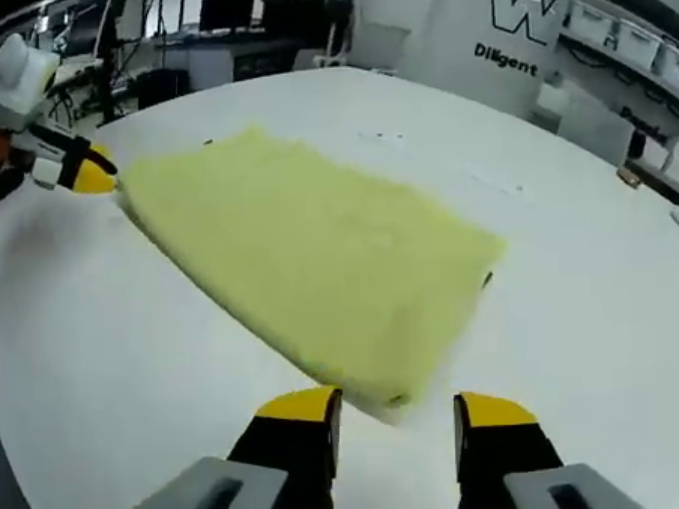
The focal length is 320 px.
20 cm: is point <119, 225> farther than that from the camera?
yes
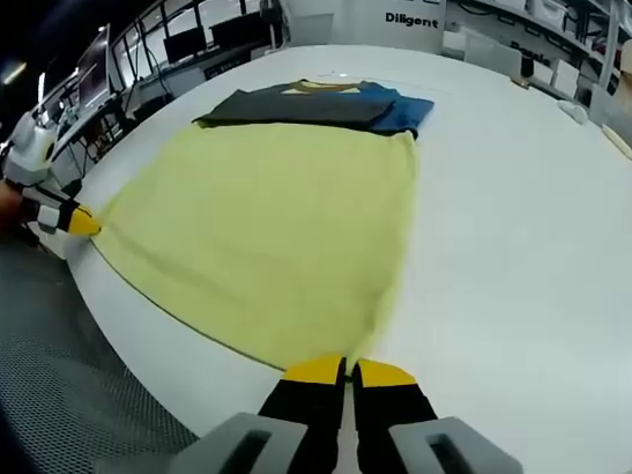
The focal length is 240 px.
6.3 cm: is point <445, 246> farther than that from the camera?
yes
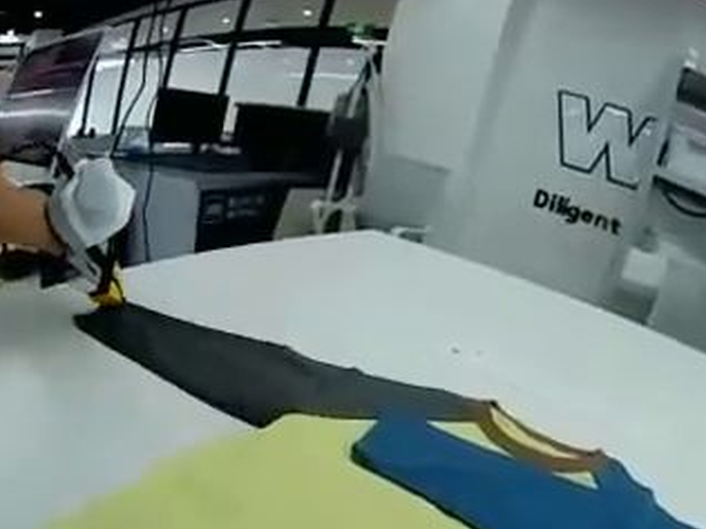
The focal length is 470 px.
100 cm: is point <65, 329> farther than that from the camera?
no
